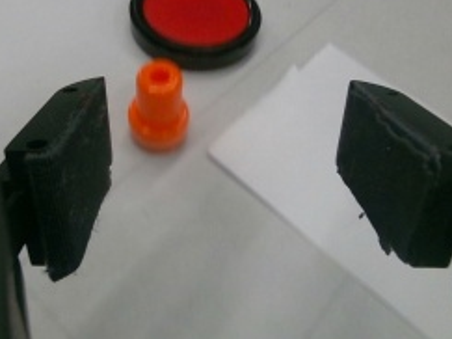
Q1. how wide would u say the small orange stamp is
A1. 0.9in

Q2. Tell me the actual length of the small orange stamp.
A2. 1.5in

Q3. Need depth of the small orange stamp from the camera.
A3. 6.2in

